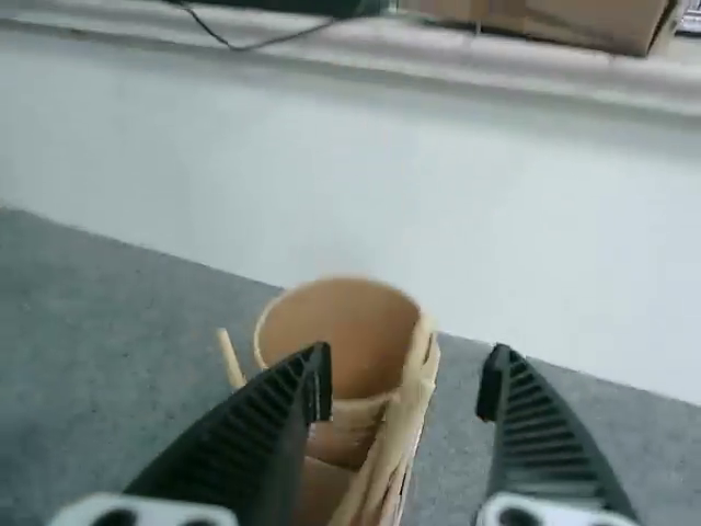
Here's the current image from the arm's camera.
**Question:** Distance of the spot at x=70, y=162 from the lens? In centimeters, please. Format: JSON
**Answer:** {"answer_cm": 58.5}

**Question:** Say the depth of the spot at x=593, y=161. In centimeters, please. Format: JSON
**Answer:** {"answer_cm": 36.6}

**Question:** Camera distance of the spot at x=70, y=273? In centimeters, please. Format: JSON
**Answer:** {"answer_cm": 53.3}

**Question:** What's the range from the camera to the spot at x=13, y=26? In centimeters, please. Format: JSON
**Answer:** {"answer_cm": 52.4}

**Question:** For this image, determine the depth of the spot at x=142, y=271. In centimeters, please. Format: JSON
**Answer:** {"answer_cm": 54.4}

